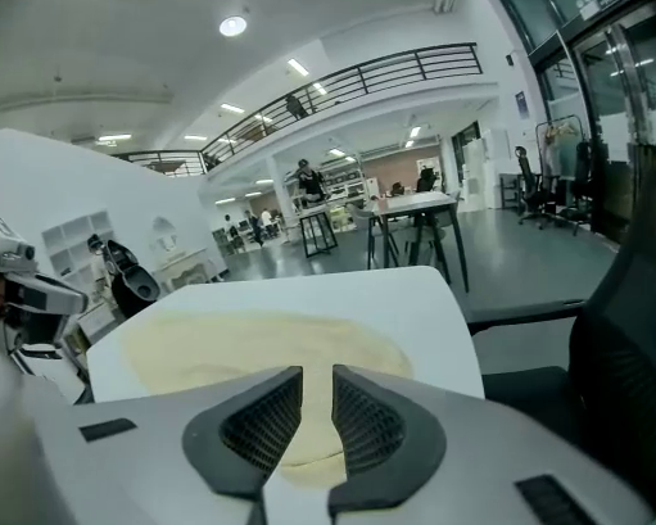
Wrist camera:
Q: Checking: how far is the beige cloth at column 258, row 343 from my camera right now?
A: ~31.7cm
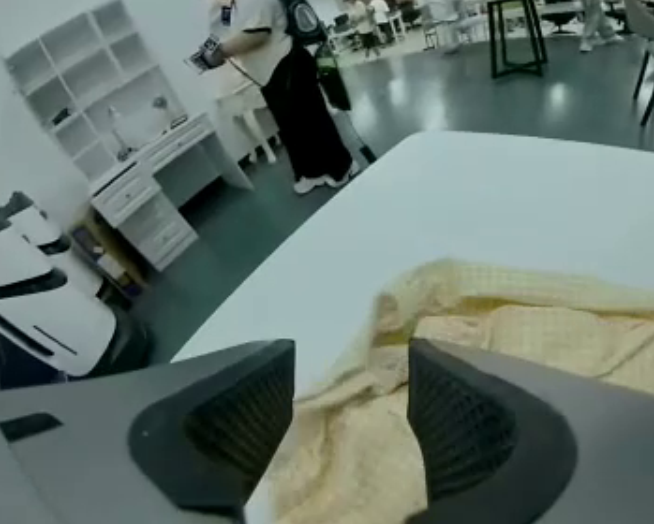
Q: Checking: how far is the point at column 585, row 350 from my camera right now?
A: ~13.3cm
